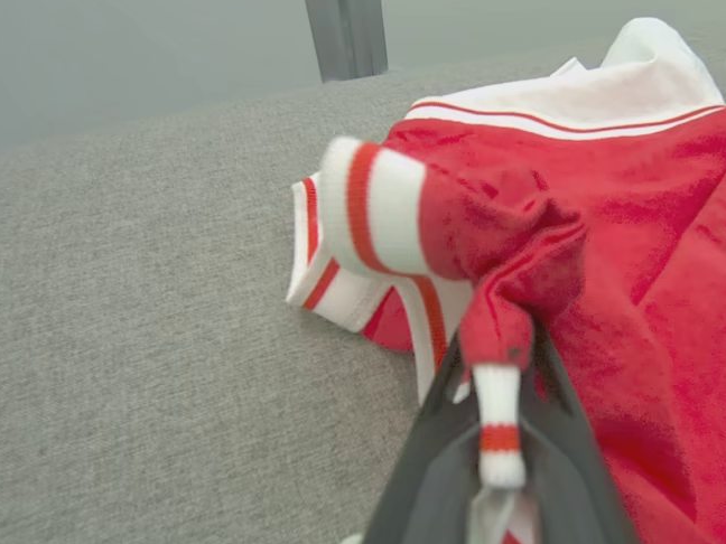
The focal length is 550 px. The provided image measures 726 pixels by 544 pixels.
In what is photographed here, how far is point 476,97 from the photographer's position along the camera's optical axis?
24.5 cm

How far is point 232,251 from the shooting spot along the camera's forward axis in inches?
8.31

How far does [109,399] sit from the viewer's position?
0.170 m

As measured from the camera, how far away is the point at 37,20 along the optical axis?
53.3cm

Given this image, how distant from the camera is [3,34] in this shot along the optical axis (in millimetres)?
533

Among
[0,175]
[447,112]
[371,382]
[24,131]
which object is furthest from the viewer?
[24,131]

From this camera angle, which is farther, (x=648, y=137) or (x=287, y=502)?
(x=648, y=137)

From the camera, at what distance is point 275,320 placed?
0.182 m

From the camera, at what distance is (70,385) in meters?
0.175

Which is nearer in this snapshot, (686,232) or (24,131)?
(686,232)

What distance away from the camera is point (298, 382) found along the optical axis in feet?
0.534

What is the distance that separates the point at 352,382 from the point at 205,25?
0.502 meters

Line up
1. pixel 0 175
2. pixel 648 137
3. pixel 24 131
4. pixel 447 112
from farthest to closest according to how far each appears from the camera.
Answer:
pixel 24 131 > pixel 0 175 > pixel 447 112 > pixel 648 137

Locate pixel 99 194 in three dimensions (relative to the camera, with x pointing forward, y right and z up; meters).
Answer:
(0.255, -0.108, 0.032)

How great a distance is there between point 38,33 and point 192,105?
134 mm

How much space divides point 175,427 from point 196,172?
133 millimetres

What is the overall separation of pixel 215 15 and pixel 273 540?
53.7 centimetres

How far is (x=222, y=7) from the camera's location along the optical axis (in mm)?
556

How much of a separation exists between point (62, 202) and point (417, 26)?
0.458 meters

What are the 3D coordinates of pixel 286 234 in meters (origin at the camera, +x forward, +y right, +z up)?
(0.214, -0.028, 0.014)

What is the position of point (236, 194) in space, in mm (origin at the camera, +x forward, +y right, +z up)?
(240, -50, 31)

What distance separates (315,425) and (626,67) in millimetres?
202

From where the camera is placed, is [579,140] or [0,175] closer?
[579,140]
